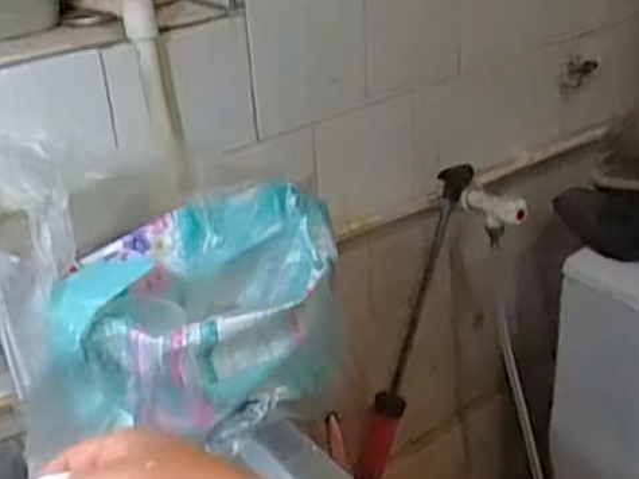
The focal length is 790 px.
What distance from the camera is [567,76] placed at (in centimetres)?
108.9

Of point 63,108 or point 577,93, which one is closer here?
point 63,108

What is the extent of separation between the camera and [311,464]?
1.930ft

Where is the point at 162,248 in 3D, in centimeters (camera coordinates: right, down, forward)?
(-13.5, 0.8, 67.9)

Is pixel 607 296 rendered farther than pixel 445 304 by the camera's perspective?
No

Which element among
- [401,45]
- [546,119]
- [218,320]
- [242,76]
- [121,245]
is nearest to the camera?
[218,320]

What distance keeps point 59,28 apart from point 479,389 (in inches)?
32.86

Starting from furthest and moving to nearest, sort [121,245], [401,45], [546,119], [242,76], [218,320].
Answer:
1. [546,119]
2. [401,45]
3. [242,76]
4. [121,245]
5. [218,320]

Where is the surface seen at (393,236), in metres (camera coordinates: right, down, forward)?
(0.096, -0.004, 1.020)

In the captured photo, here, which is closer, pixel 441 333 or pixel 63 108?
pixel 63 108

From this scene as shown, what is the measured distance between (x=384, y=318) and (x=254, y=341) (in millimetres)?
494

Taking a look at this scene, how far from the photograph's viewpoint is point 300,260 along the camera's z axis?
2.002ft

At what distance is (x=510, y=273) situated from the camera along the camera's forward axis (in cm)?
111.2

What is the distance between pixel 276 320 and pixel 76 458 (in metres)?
0.20

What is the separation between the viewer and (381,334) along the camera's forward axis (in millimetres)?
1065

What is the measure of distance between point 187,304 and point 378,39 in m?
0.39

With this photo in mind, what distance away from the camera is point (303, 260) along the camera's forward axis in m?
0.61

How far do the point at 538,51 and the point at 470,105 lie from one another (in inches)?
5.25

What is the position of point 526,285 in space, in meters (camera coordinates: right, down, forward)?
(0.323, 0.072, 1.217)

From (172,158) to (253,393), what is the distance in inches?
10.01

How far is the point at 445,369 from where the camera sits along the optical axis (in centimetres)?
119.6

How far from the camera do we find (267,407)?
23.86 inches

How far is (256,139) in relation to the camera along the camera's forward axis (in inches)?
32.29
